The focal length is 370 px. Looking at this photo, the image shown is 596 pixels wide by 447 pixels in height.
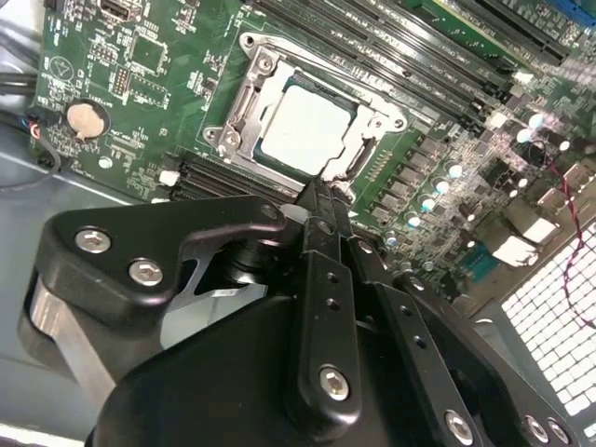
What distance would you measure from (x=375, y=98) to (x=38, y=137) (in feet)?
0.603

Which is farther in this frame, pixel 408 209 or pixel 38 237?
pixel 408 209

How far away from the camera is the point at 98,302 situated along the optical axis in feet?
0.214

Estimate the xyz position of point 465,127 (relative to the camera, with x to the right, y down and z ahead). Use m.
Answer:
(0.094, -0.053, 0.204)

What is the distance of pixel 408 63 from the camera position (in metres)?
0.194

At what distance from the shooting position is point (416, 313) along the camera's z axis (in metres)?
0.094

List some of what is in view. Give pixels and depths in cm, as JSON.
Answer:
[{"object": "cpu cover", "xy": [243, 103], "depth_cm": 20.0}]

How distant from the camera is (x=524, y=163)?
0.225 meters

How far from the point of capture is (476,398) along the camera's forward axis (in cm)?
8.9

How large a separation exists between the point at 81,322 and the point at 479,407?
0.089m

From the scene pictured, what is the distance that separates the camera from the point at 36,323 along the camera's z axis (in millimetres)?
73

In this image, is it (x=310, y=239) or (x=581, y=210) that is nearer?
(x=310, y=239)

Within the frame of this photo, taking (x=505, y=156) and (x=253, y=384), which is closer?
(x=253, y=384)

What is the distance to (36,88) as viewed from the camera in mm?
202

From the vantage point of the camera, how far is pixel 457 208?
0.798 feet

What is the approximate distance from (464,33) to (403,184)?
0.086 metres

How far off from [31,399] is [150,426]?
107 mm

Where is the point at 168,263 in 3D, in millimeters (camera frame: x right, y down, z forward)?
(-26, 8, 74)
